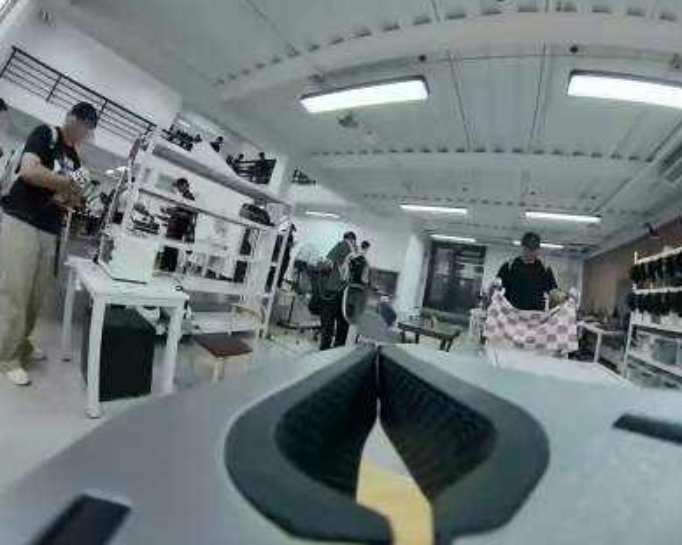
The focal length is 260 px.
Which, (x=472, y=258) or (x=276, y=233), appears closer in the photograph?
(x=276, y=233)

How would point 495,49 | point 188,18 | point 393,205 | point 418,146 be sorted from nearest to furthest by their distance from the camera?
point 495,49 → point 188,18 → point 418,146 → point 393,205

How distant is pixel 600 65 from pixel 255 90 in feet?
10.285

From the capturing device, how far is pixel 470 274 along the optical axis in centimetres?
503.1

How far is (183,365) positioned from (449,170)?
4.094 metres

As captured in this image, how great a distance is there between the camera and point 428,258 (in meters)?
5.480

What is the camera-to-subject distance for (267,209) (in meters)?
3.949

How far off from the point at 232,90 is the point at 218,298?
2989 millimetres

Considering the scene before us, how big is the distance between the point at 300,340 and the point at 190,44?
3921 mm

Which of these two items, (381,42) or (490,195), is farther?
(490,195)

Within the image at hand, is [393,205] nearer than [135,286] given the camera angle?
No

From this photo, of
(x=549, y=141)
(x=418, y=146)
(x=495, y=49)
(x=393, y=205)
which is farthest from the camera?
(x=393, y=205)

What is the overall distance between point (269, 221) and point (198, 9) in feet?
8.249

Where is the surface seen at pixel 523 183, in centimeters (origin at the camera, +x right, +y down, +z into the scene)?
(281.0, -129.3, 332.0)

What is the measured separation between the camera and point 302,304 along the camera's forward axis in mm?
5029

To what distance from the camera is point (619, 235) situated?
3.503m

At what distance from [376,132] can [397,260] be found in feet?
8.927

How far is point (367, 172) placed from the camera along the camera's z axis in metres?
4.386

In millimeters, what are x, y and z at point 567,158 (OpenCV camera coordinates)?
(2722, -1269, 2287)

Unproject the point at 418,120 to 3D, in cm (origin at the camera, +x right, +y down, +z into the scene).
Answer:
(84.5, -169.4, 253.2)

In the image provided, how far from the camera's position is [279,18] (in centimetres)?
148.0

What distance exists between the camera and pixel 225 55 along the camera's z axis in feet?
6.647

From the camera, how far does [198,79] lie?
2.431m
